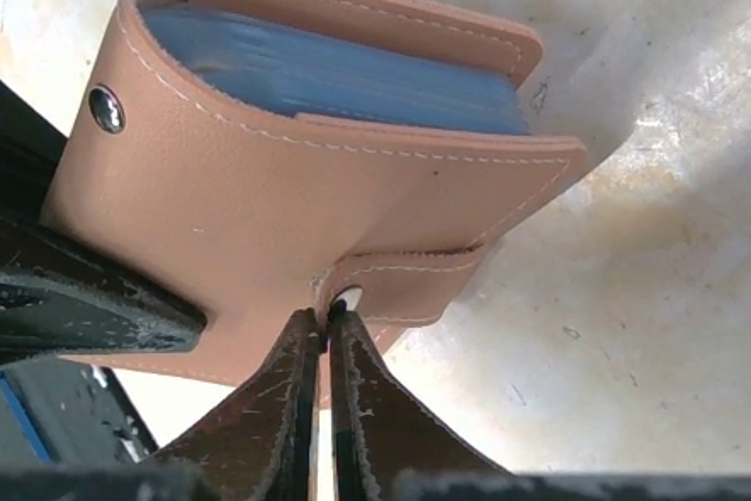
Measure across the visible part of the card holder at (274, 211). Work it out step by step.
Actual size ≈ 7.0 cm
Opposite edges: (72, 133), (495, 241)
Apparent size = √((495 - 72)² + (241 - 133)²) = 437 px
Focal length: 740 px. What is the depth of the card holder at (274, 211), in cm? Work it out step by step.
Distance = focal length · actual size / apparent size = 740 · 7.0 / 437 = 11.9 cm
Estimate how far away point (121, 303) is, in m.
0.131
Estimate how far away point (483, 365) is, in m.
0.162
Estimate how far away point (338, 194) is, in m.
0.107
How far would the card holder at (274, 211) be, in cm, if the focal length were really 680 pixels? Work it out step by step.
Distance = focal length · actual size / apparent size = 680 · 7.0 / 437 = 10.9 cm
